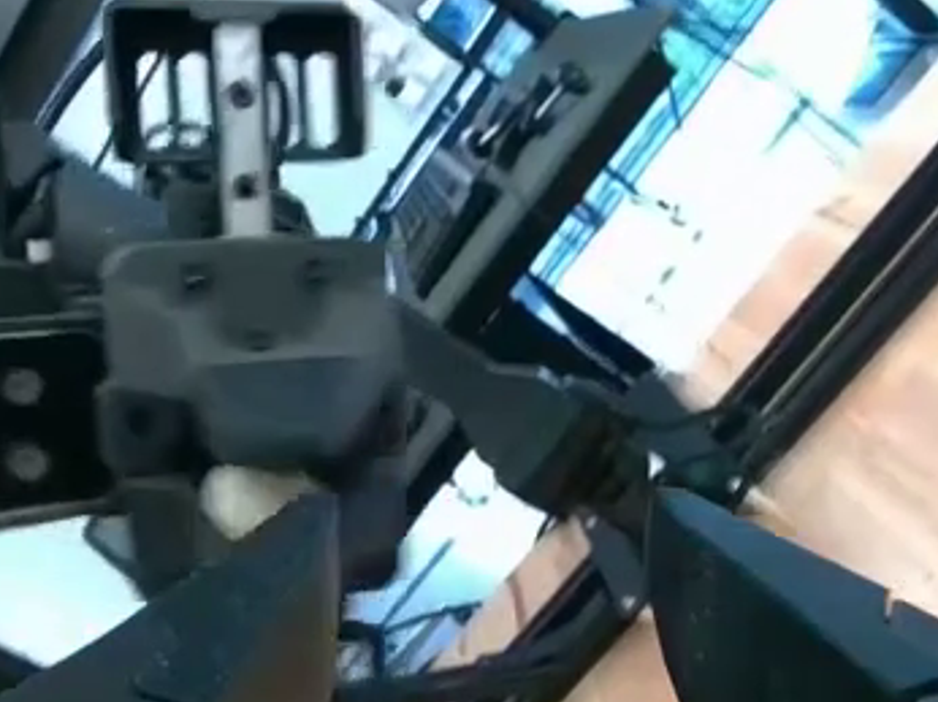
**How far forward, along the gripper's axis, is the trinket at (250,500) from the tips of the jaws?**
6.3 centimeters

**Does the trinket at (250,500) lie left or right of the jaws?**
left

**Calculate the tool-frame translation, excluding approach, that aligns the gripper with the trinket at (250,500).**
left: 4.6 centimeters, then down: 3.2 centimeters

